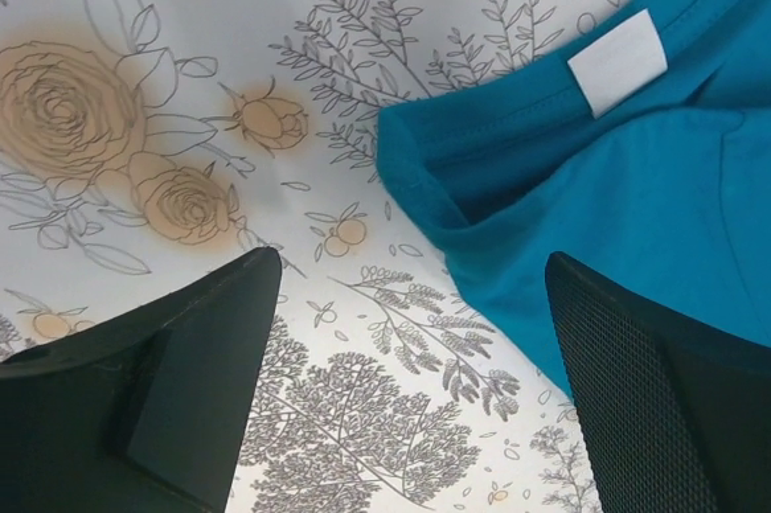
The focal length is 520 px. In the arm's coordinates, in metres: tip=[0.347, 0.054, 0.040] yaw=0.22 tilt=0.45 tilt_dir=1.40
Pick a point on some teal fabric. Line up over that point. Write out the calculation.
Teal fabric: pixel (701, 195)
Where the gripper would land: (394, 219)
Gap right in the picture ≈ 0.102 m
Gap up in the picture ≈ 0.007 m
Picture right, in the arm's axes = (cos(yaw), sin(yaw)) = (cos(0.22), sin(0.22)) = (0.976, 0.218)
Picture up, in the arm's axes = (-sin(yaw), cos(yaw)) = (-0.218, 0.976)
Move = gap right × picture right + gap up × picture up = 0.102 × (0.976, 0.218) + 0.007 × (-0.218, 0.976) = (0.098, 0.029) m
Goal = tip + move = (0.347, 0.054) + (0.098, 0.029) = (0.445, 0.083) m
Distance to move = √(0.098² + 0.029²) = 0.102 m
Lined up to begin with (within 0.02 m)? 0.102 ≥ 0.02, so no
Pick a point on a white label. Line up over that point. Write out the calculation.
White label: pixel (624, 60)
Where the gripper would land: (394, 219)
Gap right in the picture ≈ 0.068 m
Gap up in the picture ≈ 0.051 m
Picture right, in the arm's axes = (cos(yaw), sin(yaw)) = (cos(0.22), sin(0.22)) = (0.976, 0.218)
Picture up, in the arm's axes = (-sin(yaw), cos(yaw)) = (-0.218, 0.976)
Move = gap right × picture right + gap up × picture up = 0.068 × (0.976, 0.218) + 0.051 × (-0.218, 0.976) = (0.055, 0.065) m
Goal = tip + move = (0.347, 0.054) + (0.055, 0.065) = (0.402, 0.119) m
Distance to move = √(0.055² + 0.065²) = 0.085 m
Lined up to begin with (within 0.02 m)? 0.085 ≥ 0.02, so no
